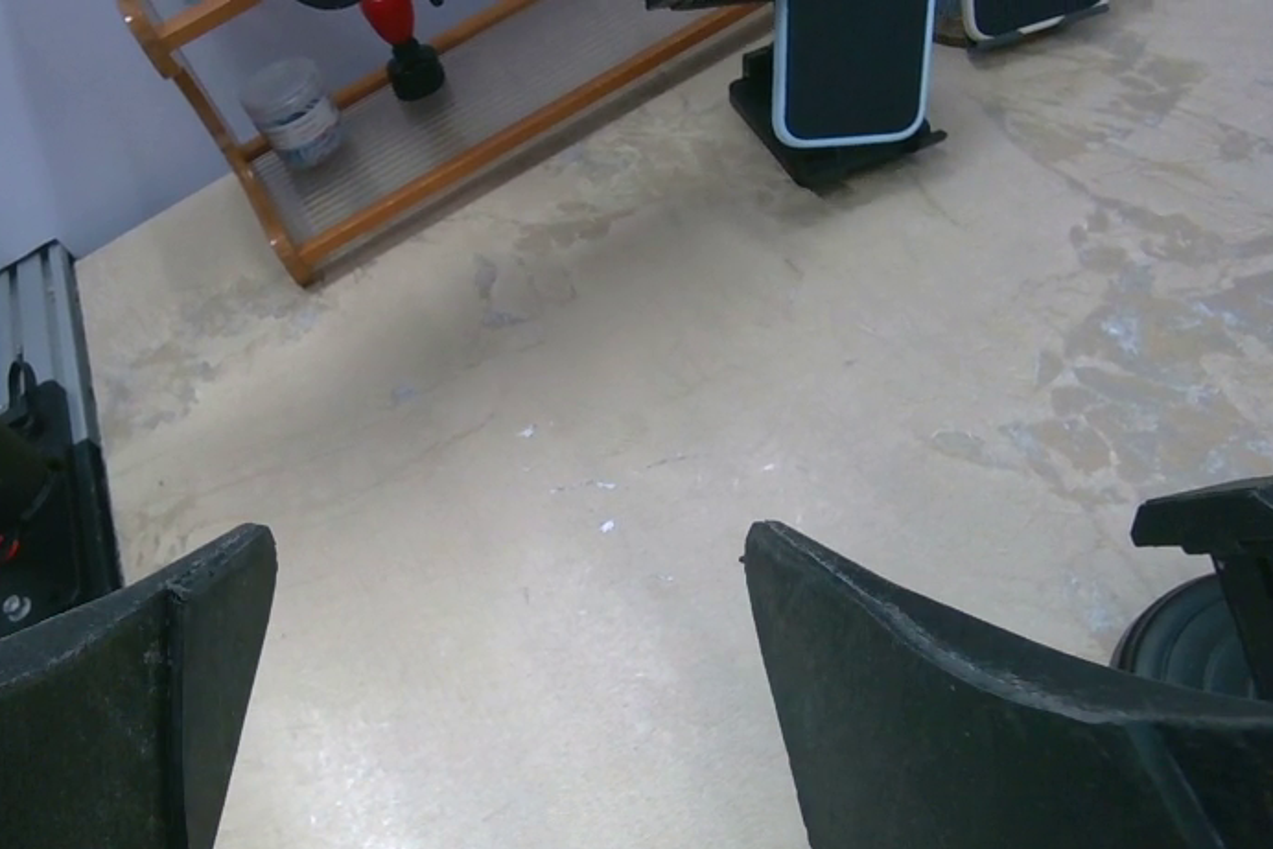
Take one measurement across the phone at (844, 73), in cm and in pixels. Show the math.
True span ≈ 7.8 cm
Edge pixels: (774, 73), (929, 73)
Apparent span = 929 - 774 = 155 px
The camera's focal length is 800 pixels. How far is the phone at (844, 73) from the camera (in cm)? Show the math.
Distance = focal length * true span / apparent span = 800 * 7.8 / 155 = 40.3 cm
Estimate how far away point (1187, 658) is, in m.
0.251
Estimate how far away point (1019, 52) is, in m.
0.460
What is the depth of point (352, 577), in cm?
38.6
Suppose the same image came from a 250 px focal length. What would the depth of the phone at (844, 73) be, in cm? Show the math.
Distance = focal length * true span / apparent span = 250 * 7.8 / 155 = 12.6 cm
